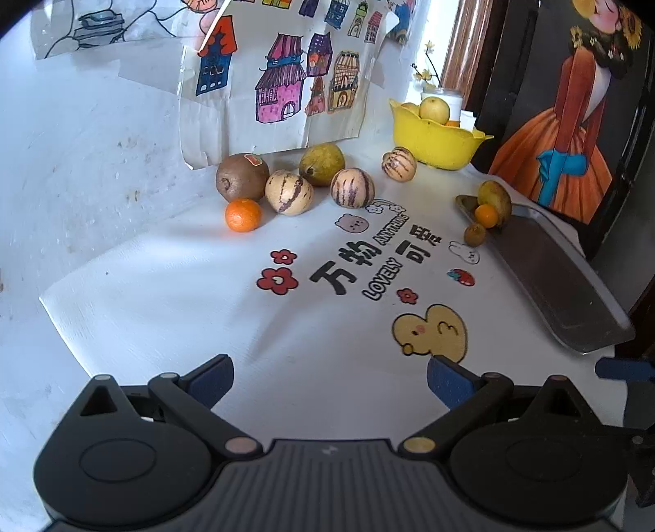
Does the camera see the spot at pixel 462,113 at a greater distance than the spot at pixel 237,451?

yes

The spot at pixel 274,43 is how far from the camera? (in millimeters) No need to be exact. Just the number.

244

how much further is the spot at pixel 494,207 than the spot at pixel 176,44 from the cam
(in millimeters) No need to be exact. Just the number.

212

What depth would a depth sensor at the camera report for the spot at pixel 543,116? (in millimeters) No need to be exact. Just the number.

680

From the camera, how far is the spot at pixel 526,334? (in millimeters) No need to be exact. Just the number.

236

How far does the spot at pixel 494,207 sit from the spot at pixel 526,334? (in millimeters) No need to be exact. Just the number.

219

